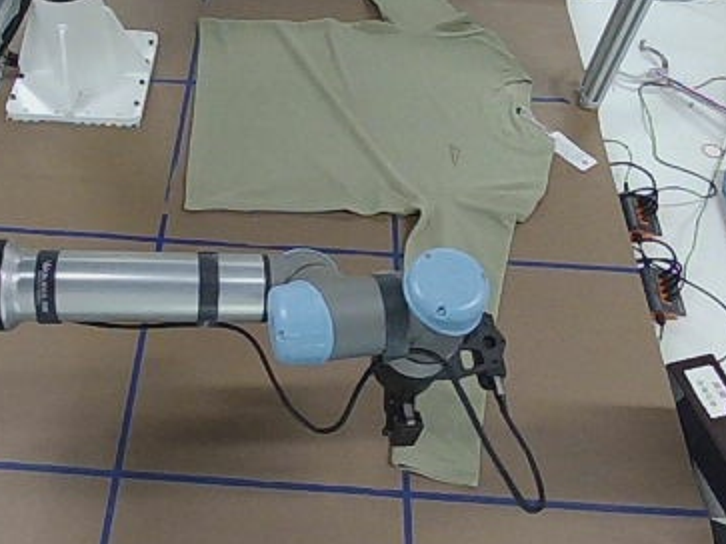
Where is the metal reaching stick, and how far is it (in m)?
(693, 99), 1.605 m
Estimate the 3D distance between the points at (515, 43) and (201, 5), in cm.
67.9
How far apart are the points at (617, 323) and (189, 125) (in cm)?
82.0
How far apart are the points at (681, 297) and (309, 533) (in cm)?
79.8
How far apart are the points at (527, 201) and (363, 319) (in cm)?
76.4
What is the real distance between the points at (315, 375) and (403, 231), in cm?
31.6
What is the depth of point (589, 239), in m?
1.26
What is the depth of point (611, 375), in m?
1.11
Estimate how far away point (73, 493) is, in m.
1.00
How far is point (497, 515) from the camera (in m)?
0.99
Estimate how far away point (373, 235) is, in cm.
126.3
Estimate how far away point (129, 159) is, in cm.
135.5
